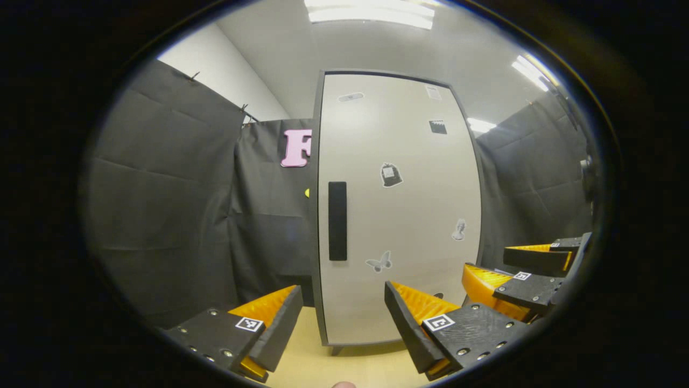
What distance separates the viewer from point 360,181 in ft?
1.221

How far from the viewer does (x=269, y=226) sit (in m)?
1.116

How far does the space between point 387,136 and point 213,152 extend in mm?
1244

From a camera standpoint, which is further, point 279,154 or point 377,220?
point 279,154

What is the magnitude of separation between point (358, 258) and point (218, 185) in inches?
46.20

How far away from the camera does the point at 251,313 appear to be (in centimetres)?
8.1

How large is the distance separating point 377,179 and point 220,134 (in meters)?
1.362

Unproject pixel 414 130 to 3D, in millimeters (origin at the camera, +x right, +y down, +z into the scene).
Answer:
(183, -195, 388)

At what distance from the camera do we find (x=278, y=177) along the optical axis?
1265mm

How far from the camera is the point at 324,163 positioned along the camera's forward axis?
37.6 cm

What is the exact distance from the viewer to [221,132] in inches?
41.43

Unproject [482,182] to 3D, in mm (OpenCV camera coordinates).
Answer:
(401, -45, 376)

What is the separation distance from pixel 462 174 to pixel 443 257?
0.252 metres

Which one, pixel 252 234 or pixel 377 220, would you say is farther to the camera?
pixel 252 234

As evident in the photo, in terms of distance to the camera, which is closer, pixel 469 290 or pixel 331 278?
pixel 469 290

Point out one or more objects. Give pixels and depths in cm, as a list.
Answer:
- cabinet door (399,215): 36.6 cm
- dark vertical handle (337,221): 32.3 cm

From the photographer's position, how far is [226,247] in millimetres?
960

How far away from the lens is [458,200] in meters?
0.372
